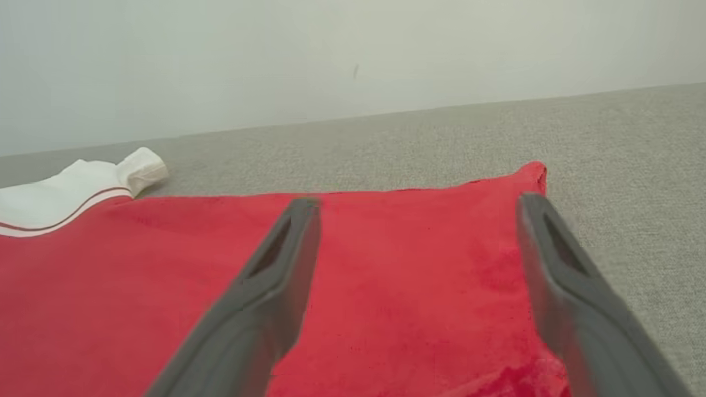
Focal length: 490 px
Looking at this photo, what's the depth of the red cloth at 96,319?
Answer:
0.267 m
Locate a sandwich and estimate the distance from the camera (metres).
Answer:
no sandwich in view
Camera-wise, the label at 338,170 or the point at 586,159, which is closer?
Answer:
not in frame
